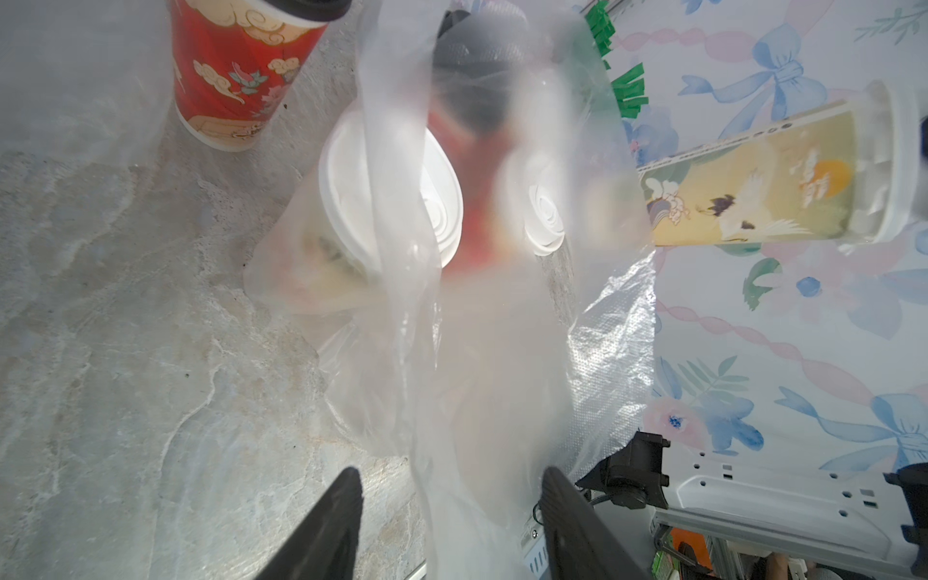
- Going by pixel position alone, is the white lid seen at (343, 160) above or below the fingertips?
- Above.
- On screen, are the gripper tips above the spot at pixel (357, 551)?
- Yes.
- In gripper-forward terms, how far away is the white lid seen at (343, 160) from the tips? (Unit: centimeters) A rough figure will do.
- About 10 cm.
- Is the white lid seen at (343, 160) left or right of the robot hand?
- Left.
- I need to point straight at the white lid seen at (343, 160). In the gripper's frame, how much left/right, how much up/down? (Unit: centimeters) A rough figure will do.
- Left: 5 cm / up: 7 cm.
